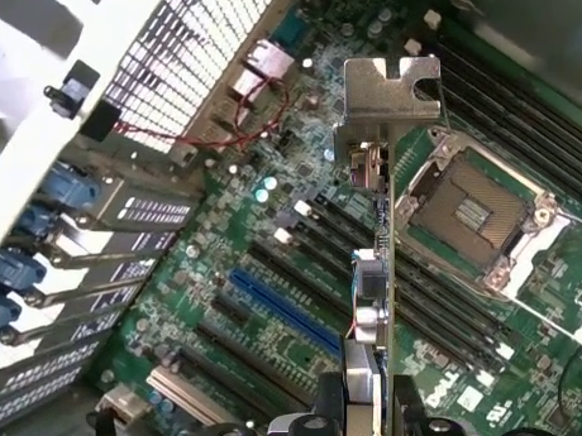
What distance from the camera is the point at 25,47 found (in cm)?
35.9

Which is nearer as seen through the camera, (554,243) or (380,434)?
(380,434)

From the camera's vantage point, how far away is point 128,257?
0.276 meters

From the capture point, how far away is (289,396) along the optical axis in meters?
0.305

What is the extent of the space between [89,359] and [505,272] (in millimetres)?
266

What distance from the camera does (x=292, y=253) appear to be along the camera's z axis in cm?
31.5

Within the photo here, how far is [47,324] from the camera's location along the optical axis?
0.774ft

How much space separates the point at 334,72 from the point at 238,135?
72 millimetres

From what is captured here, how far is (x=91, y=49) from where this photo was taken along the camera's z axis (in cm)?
17.5

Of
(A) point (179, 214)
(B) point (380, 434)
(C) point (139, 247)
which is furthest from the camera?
(A) point (179, 214)

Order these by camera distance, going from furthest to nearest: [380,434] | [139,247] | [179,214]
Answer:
1. [179,214]
2. [139,247]
3. [380,434]

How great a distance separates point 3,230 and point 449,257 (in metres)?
0.234

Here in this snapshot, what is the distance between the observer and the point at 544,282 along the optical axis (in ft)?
0.963

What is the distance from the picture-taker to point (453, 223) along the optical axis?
0.301m

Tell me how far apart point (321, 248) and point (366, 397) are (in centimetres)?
18.1

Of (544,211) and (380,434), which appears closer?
(380,434)

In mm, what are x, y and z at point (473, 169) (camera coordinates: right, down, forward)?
(113, -30, 301)

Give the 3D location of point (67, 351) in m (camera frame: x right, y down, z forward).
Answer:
(-0.123, 0.075, 0.279)

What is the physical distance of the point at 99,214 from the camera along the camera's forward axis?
0.710 feet

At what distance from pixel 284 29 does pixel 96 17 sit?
15.7 cm

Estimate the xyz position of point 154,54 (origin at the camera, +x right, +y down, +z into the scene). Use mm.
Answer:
(-55, -67, 213)

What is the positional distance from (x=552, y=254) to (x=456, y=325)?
74 millimetres
